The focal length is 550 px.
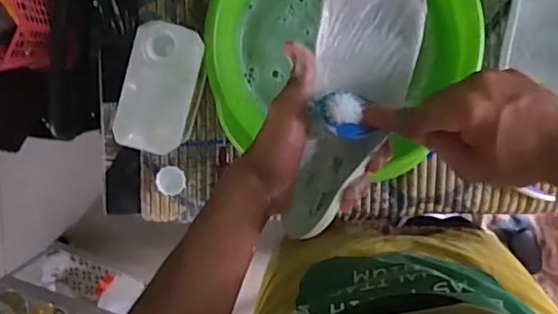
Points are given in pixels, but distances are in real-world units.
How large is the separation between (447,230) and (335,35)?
0.438 meters

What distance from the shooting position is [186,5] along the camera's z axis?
26.13 inches

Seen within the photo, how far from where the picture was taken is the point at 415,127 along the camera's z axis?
1.452 ft

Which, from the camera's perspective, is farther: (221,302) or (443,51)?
(443,51)

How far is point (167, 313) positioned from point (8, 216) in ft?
4.436

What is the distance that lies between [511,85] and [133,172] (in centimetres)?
45.7

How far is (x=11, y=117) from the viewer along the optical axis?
0.629m

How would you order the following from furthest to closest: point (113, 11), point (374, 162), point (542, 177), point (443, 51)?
point (113, 11)
point (443, 51)
point (374, 162)
point (542, 177)

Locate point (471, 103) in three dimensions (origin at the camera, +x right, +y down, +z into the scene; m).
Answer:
(0.141, -0.039, 0.411)

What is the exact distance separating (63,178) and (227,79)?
130.0cm

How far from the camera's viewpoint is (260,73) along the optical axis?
0.639 metres

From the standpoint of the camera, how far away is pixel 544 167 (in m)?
0.406

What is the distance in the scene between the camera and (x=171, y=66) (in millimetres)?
520

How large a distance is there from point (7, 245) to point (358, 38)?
1448 millimetres

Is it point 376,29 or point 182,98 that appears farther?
point 182,98

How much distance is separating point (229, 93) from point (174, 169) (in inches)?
6.21

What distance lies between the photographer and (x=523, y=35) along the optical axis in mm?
644

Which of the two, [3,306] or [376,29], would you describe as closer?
[376,29]

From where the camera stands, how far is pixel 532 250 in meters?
1.436

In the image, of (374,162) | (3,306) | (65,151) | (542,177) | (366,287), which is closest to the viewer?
(542,177)

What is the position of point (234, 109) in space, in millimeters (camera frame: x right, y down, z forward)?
(-47, -50, 573)

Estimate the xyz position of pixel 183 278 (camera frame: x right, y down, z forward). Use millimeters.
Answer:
(-72, 90, 413)

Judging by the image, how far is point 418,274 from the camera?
0.518m
